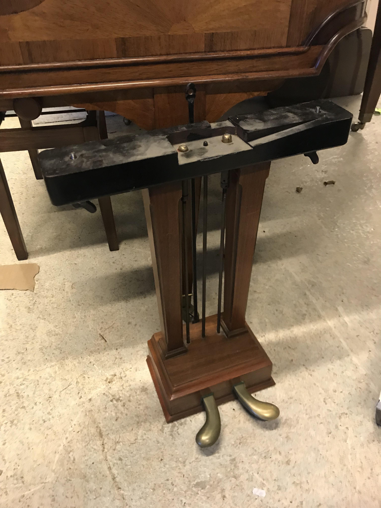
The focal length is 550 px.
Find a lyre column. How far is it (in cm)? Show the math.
Location: (167, 261)
Endpoints: (161, 186), (173, 355)
Span in the image = √((173 - 161)² + (355 - 186)²) = 169 px
Real span ≈ 36.4 cm
Depth = focal length × real span / span in the image = 550 × 36.4 / 169 = 118.5 cm
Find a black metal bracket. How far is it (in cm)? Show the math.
Location: (192, 158)
Endpoints: (44, 178), (349, 120)
Span in the image = √((349 - 44)² + (178 - 120)²) = 310 px
Real span ≈ 57.4 cm
Depth = focal length × real span / span in the image = 550 × 57.4 / 310 = 101.8 cm
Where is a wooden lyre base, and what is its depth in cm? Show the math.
Location: (207, 369)
Endpoints: (154, 383), (265, 354)
Span in the image = √((265 - 154)² + (383 - 354)²) = 115 px
Real span ≈ 29.0 cm
Depth = focal length × real span / span in the image = 550 × 29.0 / 115 = 138.7 cm
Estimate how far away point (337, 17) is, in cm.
98.5
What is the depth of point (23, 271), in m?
1.78
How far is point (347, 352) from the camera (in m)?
1.51
